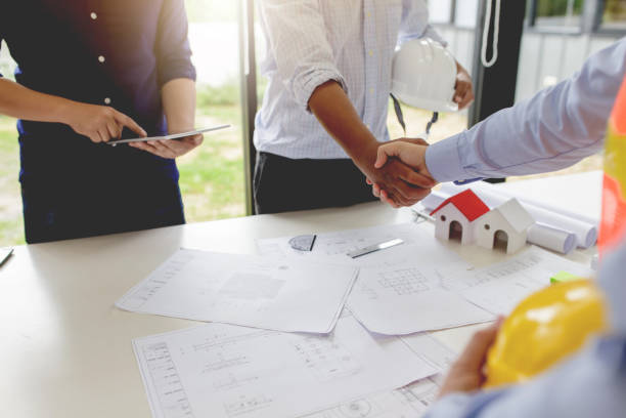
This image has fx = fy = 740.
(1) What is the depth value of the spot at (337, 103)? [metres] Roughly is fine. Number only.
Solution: 1.8
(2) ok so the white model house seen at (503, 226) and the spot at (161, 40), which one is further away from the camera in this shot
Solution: spot at (161, 40)
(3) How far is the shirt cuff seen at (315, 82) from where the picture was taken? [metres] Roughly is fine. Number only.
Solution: 1.8
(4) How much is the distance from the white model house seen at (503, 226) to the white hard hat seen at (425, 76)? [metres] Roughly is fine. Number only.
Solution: 0.5
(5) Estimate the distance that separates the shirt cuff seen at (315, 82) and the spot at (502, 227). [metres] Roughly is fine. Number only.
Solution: 0.6
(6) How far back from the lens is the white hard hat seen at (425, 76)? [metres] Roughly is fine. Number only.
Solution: 2.0
